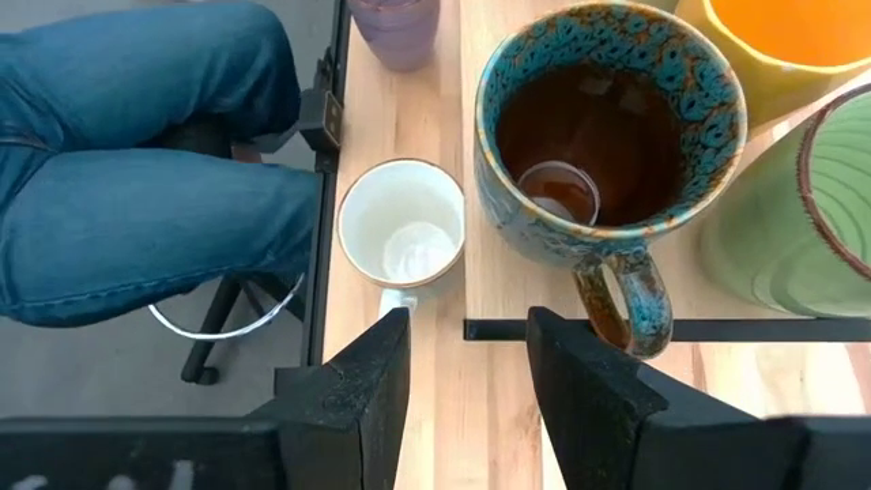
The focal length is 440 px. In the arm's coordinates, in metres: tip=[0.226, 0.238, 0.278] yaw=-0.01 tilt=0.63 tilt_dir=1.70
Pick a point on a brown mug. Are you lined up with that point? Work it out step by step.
Brown mug: at (607, 129)
Going straight down, the gripper lands at: (476, 345)
Offset right in the picture ≈ 0.070 m
Offset up in the picture ≈ 0.107 m
Picture right, in the arm's axes = (cos(yaw), sin(yaw)) = (cos(-0.01), sin(-0.01)) = (1.000, -0.010)
Picture up, in the arm's axes = (-sin(yaw), cos(yaw)) = (0.010, 1.000)
Move = offset right × picture right + offset up × picture up = 0.070 × (1.000, -0.010) + 0.107 × (0.010, 1.000) = (0.071, 0.106) m
Goal = tip + move = (0.226, 0.238) + (0.071, 0.106) = (0.297, 0.344) m
Distance to move = √(0.071² + 0.106²) = 0.128 m
Lined up (within 0.02 m)? 0.128 ≥ 0.02, so no
